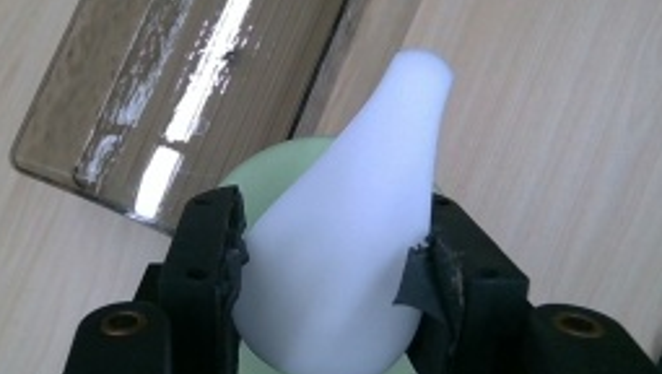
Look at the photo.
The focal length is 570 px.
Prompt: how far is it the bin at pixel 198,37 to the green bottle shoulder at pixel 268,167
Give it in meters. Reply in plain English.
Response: Taking depth into account, the bin at pixel 198,37 and the green bottle shoulder at pixel 268,167 are 0.268 meters apart.

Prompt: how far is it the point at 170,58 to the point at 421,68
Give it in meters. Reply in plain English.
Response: Taking depth into account, the point at 170,58 and the point at 421,68 are 0.339 meters apart.

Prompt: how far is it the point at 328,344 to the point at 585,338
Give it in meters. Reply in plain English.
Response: Taking depth into account, the point at 328,344 and the point at 585,338 are 0.042 meters apart.

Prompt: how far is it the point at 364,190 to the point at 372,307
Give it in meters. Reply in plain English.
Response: Taking depth into account, the point at 364,190 and the point at 372,307 are 0.020 meters apart.

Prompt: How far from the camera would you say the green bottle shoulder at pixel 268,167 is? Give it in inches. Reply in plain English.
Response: The green bottle shoulder at pixel 268,167 has a depth from the camera of 6.6 inches.

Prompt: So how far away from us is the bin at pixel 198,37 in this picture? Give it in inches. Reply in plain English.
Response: The distance from the camera to the bin at pixel 198,37 is 15.9 inches.

